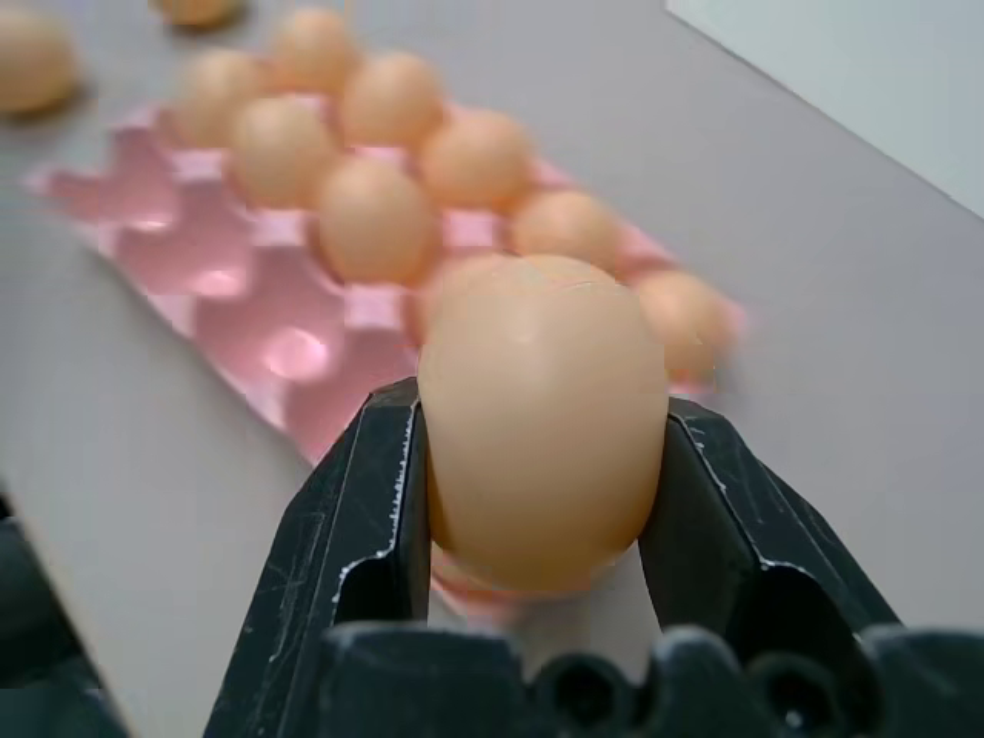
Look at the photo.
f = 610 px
Query: Could you tell me how long the egg at [541, 377] is in the real world?
Result: 4.8 centimetres end to end.
Query: Depth to the egg at [541, 377], please.
Result: That's 7.7 centimetres.
Query: Is the breadth of the egg at [541, 377] smaller than 2 centimetres?
Result: No
